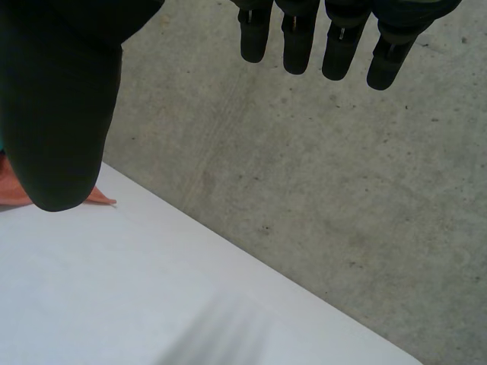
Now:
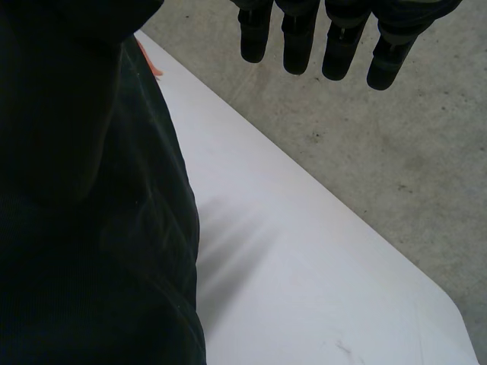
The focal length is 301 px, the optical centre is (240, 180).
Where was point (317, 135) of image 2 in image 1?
[267, 228]
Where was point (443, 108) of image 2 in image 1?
[366, 190]
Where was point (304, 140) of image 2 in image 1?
[256, 234]
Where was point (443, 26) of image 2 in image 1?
[347, 127]
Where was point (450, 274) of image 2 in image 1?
[418, 342]
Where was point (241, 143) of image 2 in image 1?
[196, 251]
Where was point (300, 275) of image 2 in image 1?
out of view
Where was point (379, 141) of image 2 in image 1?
[322, 226]
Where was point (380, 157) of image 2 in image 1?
[326, 239]
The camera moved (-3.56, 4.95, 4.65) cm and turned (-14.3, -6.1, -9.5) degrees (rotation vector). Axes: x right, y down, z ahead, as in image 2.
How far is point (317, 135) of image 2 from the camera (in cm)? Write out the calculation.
Match in image 1: (267, 228)
Lens distortion: small
With the camera's turn undone = (267, 228) rotated by (14.3, 6.1, 9.5) degrees = (297, 159)
Disparity in y = 159 - 135 = 24 px
Pixels from centre = 159 - 180 = -21 px
Depth = (focal length × move down - pixels from centre × move ahead) / disparity = (301 × 4.95 - (-21) × 4.65) / 24 = (1489.95 - (-97.65)) / 24 = 1587.6 / 24 = 66.1 cm
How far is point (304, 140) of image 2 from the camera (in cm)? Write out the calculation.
Match in image 1: (256, 234)
Lens distortion: small
With the camera's turn undone = (256, 234) rotated by (14.3, 6.1, 9.5) degrees = (285, 163)
Disparity in y = 163 - 140 = 23 px
Pixels from centre = 163 - 180 = -17 px
Depth = (focal length × move down - pixels from centre × move ahead) / disparity = (301 × 4.95 - (-17) × 4.65) / 23 = (1489.95 - (-79.05)) / 23 = 1569 / 23 = 68.2 cm
